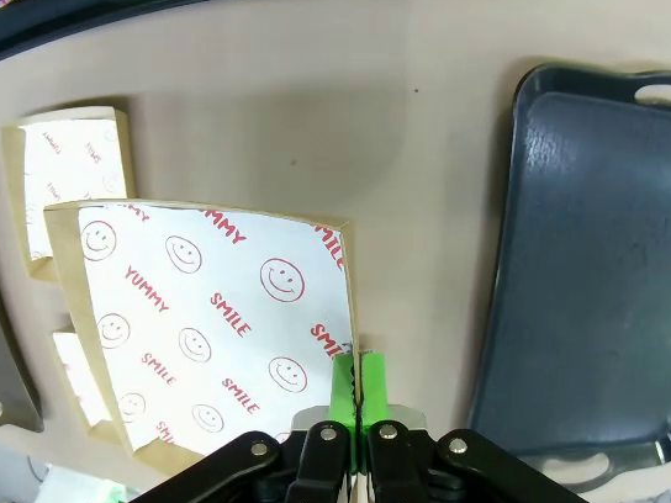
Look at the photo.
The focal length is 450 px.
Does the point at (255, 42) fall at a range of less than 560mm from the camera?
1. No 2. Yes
2
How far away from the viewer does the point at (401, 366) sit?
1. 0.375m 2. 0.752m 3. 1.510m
1
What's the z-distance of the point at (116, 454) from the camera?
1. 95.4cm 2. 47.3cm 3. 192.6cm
2
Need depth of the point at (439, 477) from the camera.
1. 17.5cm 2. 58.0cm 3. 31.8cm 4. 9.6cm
4
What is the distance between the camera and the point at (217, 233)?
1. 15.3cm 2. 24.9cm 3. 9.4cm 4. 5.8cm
1
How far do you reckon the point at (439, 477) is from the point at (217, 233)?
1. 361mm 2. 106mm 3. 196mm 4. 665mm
2
